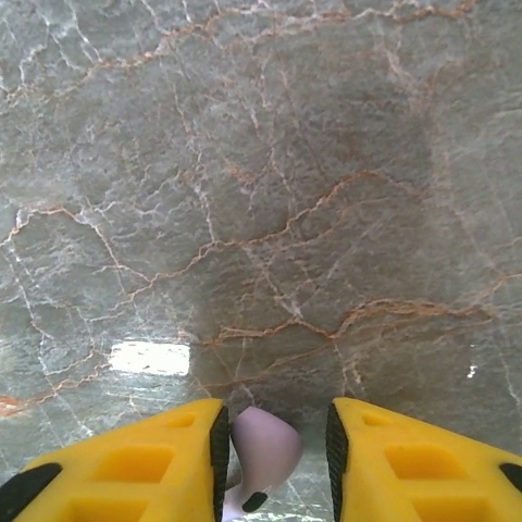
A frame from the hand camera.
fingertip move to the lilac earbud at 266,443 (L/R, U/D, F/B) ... Left 0.3 centimeters, down 0.1 centimeters, back 0.6 centimeters.
